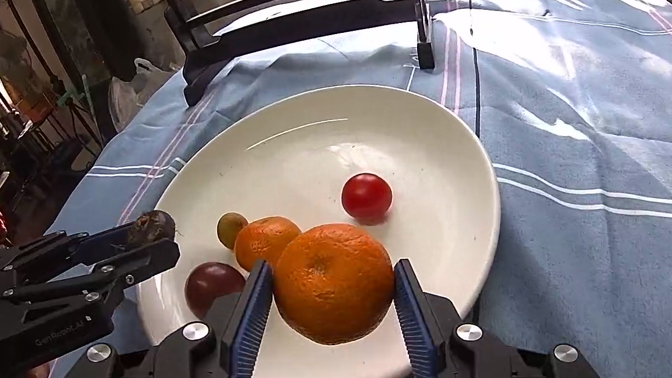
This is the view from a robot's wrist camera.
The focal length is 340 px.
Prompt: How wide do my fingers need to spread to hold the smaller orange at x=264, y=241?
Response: About 22 mm across.

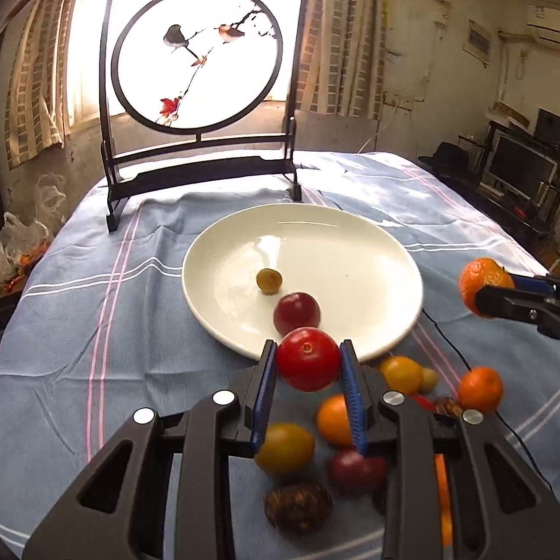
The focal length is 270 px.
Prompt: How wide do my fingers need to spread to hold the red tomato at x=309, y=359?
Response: About 27 mm across.

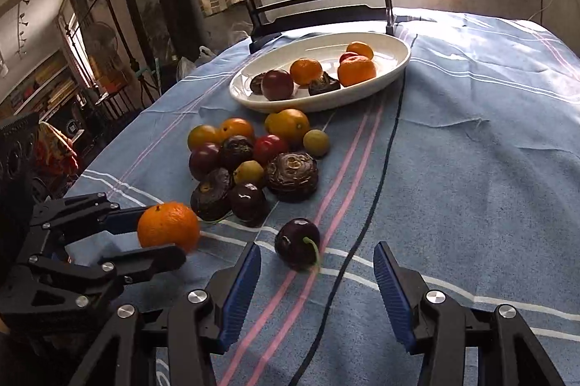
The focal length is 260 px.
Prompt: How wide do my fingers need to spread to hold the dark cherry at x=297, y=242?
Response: About 29 mm across.

